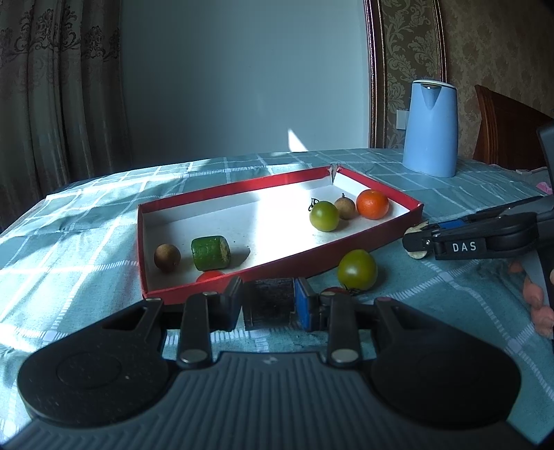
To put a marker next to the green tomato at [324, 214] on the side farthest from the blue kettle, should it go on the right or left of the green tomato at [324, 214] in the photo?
Left.

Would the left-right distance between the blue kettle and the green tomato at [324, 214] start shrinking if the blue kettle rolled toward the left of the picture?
Yes.

